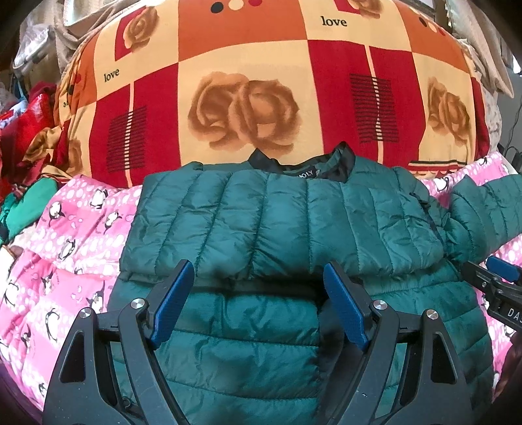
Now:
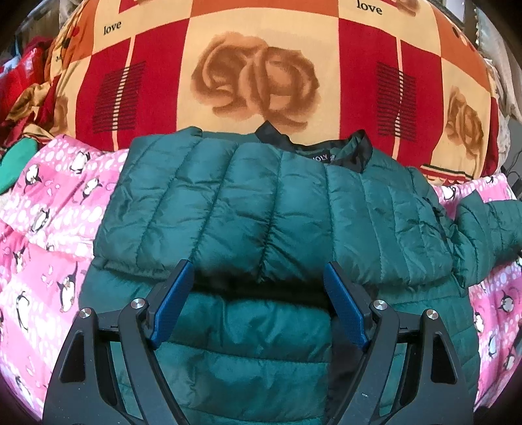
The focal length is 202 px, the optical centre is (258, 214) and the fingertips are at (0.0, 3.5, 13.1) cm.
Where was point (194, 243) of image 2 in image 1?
[198, 252]
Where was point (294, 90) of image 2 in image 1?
[277, 117]
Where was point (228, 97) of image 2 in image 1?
[221, 132]
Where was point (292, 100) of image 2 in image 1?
[276, 126]
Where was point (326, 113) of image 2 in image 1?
[309, 133]
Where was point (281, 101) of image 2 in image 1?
[267, 129]
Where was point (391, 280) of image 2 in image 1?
[372, 270]
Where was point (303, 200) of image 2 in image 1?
[284, 212]
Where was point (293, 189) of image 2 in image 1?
[276, 203]
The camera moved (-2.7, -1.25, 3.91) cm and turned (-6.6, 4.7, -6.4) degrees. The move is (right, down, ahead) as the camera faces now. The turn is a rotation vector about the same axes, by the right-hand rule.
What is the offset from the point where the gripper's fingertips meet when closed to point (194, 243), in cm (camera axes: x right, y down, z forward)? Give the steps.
Match in image 1: (198, 252)
Lens distortion: small
Corrected for the turn = (198, 252) rotated by (6.6, -4.7, 6.4) degrees = (178, 221)
Shift in y = 221 − 243 = -22 px
Pixels from centre = 221 − 214 = 7 px
Depth = (focal length × move down − pixels from centre × move ahead) ÷ shift = (202 × (-1.25) − 7 × 3.91) ÷ (-22) = (-252.5 − 27.37) ÷ (-22) = -279.87 ÷ (-22) = 12.7 cm
Right of the camera ≈ -4.2 cm
Down from the camera ≈ 1.9 cm
Offset = (right, down, depth) − fingertips = (-4.2, 1.9, 12.7) − (0.0, 3.5, 13.1) = (-4.2, -1.6, -0.4) cm
Would closing now pinch that exact spot? maybe
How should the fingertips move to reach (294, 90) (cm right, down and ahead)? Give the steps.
Match in image 1: (277, 117)
Lens distortion: too large to triangulate
Depth ≈ 26.4 cm
Right of the camera ≈ 5.4 cm
Down from the camera ≈ -18.9 cm
Offset = (right, down, depth) − fingertips = (5.4, -18.9, 26.4) − (0.0, 3.5, 13.1) = (5.4, -22.4, 13.3) cm
Would closing now pinch that exact spot? no
